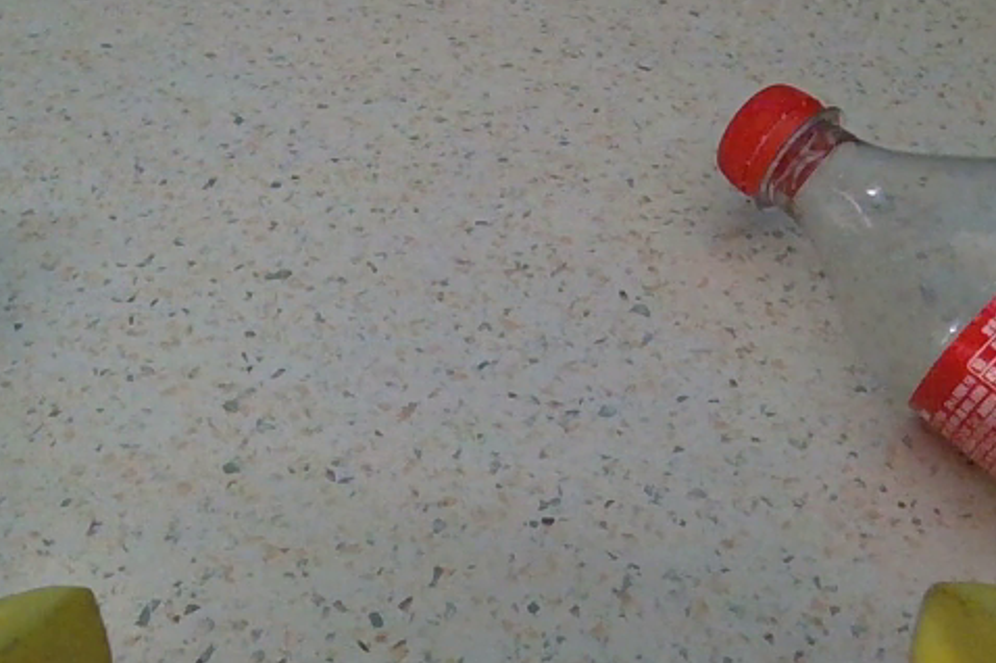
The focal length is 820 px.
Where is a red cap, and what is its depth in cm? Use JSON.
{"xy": [753, 140], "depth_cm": 21.3}
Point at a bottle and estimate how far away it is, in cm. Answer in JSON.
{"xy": [994, 284], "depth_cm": 16.7}
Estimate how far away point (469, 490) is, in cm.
18.8
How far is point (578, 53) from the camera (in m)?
0.304
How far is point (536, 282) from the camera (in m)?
0.230
